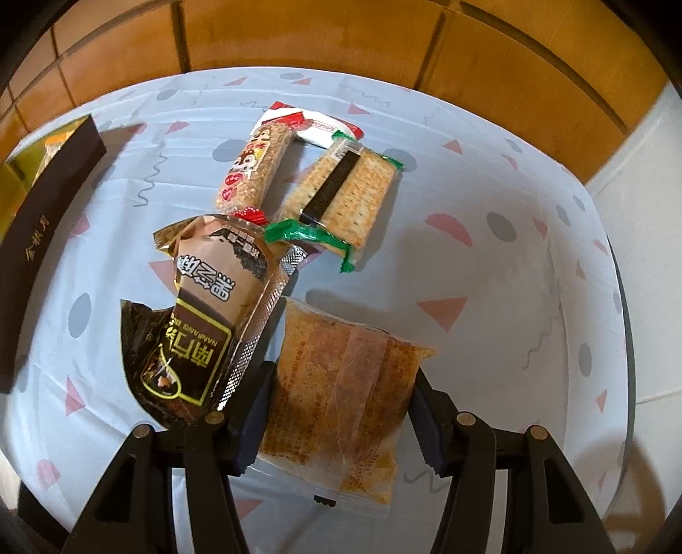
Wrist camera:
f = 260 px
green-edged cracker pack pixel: column 345, row 195
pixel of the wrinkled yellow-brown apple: Wrinkled yellow-brown apple not visible.
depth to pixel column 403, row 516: 10.0 cm.
